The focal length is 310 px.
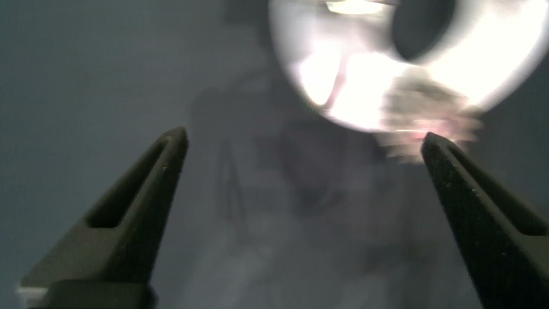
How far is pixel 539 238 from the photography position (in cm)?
7.5

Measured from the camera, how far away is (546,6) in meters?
0.158

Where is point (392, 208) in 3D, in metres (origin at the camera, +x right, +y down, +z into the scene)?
(0.088, 0.040, 0.229)

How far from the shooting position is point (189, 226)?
23.8cm

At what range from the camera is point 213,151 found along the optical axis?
0.206m

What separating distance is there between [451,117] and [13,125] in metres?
0.276

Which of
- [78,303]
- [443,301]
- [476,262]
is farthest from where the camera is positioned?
[443,301]

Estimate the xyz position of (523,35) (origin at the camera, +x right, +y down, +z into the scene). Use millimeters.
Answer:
(138, -66, 166)

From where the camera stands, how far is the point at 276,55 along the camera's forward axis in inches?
6.90

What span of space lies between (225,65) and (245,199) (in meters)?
0.096

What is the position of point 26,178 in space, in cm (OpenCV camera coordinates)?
(-17.4, 1.7, 21.7)

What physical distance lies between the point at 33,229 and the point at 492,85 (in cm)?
33.6

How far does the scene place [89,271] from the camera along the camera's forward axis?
6.6cm

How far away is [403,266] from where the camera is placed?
258 mm

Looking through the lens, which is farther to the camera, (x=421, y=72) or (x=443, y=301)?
(x=443, y=301)

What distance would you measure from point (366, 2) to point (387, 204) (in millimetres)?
140

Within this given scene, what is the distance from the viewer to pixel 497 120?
7.65 inches

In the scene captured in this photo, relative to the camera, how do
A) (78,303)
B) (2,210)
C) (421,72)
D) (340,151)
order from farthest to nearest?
(2,210), (340,151), (421,72), (78,303)

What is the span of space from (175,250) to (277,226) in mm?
86

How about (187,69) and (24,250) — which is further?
(24,250)

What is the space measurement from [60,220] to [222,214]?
12.3 centimetres

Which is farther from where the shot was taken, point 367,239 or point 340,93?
point 367,239

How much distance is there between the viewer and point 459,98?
18.3 centimetres
